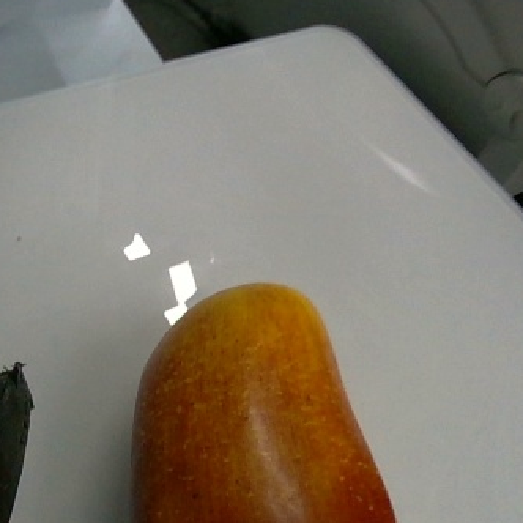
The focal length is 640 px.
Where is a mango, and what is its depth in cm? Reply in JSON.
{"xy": [263, 504], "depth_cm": 13.1}
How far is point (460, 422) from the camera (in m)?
0.214
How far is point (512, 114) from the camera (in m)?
0.298
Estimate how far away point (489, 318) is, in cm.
24.4
